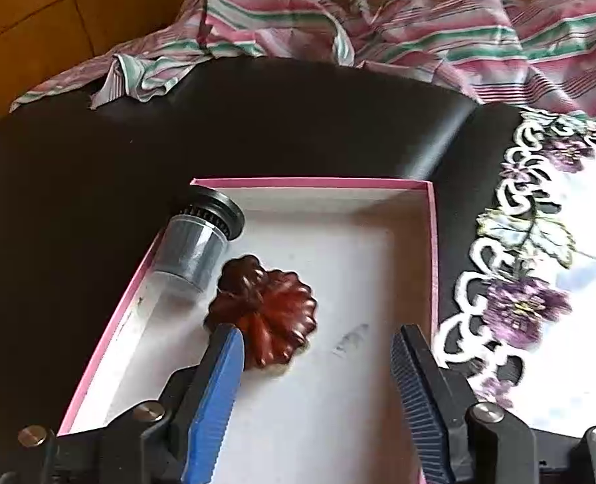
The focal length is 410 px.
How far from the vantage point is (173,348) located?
0.839ft

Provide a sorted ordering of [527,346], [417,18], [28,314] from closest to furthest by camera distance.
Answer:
1. [527,346]
2. [28,314]
3. [417,18]

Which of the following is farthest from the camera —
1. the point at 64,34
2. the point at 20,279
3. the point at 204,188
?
the point at 64,34

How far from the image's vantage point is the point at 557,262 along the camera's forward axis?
0.248 meters

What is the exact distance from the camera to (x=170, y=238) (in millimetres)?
267

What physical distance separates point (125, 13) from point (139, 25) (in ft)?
0.206

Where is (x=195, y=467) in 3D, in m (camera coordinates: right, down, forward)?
(-0.020, 0.043, 0.069)

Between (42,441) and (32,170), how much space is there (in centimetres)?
55.3

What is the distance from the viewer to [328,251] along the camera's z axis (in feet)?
0.949

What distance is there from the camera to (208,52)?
611 mm

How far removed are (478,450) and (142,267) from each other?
0.251 m

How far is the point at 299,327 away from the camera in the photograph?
21.6 centimetres

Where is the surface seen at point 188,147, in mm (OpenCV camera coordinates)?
(-124, -104, 438)

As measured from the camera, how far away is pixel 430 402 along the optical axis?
82 mm

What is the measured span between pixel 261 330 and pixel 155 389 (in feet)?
0.292

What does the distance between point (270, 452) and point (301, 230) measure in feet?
0.539

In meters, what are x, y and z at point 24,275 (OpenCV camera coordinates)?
(-0.274, 0.037, 0.342)

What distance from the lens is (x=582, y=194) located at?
0.285 metres

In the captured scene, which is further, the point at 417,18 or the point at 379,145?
the point at 417,18

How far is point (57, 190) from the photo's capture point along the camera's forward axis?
435mm

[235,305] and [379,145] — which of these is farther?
[379,145]

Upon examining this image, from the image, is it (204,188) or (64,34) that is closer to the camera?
(204,188)

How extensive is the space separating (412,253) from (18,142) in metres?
0.672
